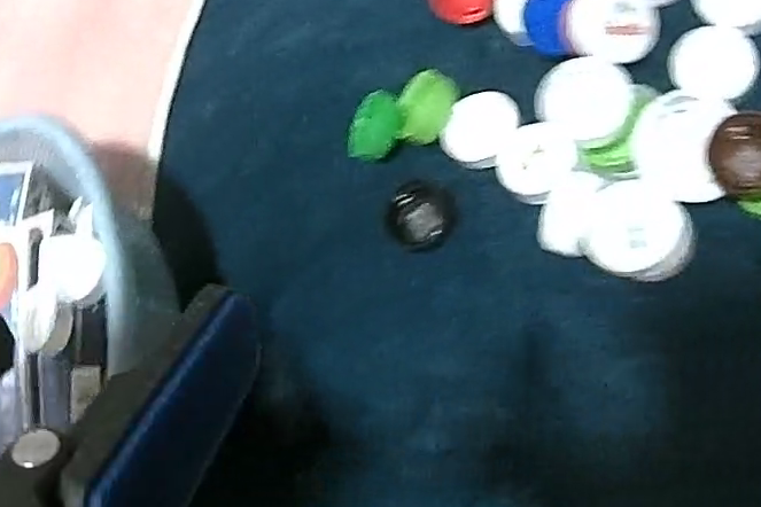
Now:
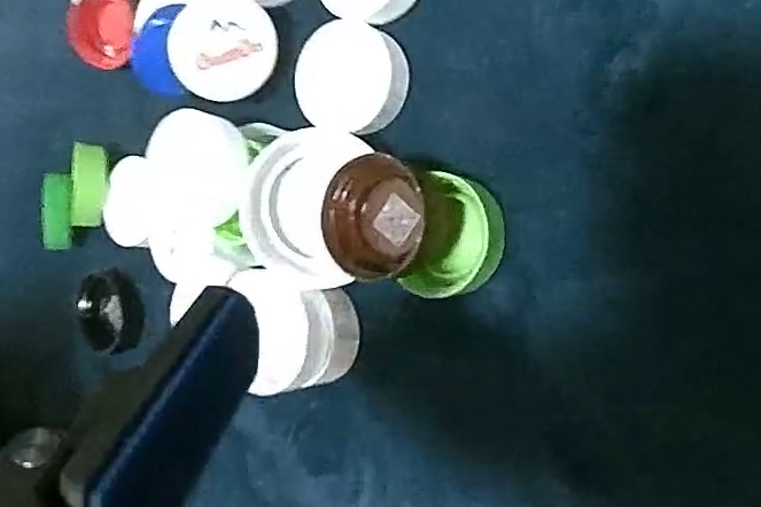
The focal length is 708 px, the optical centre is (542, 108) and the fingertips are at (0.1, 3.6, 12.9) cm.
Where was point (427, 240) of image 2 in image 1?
out of view
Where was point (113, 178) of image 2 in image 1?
[457, 106]
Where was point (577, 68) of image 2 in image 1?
out of view
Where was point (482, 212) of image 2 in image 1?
out of view
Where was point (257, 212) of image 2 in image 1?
[640, 142]
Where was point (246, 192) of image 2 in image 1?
[647, 121]
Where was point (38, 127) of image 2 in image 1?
[332, 59]
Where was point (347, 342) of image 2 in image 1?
[690, 246]
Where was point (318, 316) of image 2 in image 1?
[680, 220]
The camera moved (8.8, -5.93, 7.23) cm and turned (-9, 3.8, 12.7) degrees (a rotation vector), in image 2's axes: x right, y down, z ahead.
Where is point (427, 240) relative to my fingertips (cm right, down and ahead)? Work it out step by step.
Match in image 1: out of view, so can't triangulate
Depth by eye ≈ 15.9 cm
Right of the camera = (x − centre x) × depth ÷ focal length = (427 − 542) × 15.9 ÷ 708 = -2.6 cm
Down from the camera = (y − centre y) × depth ÷ focal length = (240 − 108) × 15.9 ÷ 708 = 3.0 cm
Offset = (right, down, depth) − fingertips = (-2.6, 3.0, 15.9) − (0.1, 3.6, 12.9) = (-2.7, -0.6, 3.0) cm
Would closing now pinch that exact spot? no
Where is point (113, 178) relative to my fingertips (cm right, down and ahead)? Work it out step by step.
Match in image 1: (457, 106)
Lens distortion: too large to triangulate
Depth by eye ≈ 20.6 cm
Right of the camera ≈ -14.4 cm
Down from the camera ≈ 2.4 cm
Offset = (right, down, depth) − fingertips = (-14.4, 2.4, 20.6) − (0.1, 3.6, 12.9) = (-14.5, -1.2, 7.7) cm
Would closing now pinch that exact spot? no
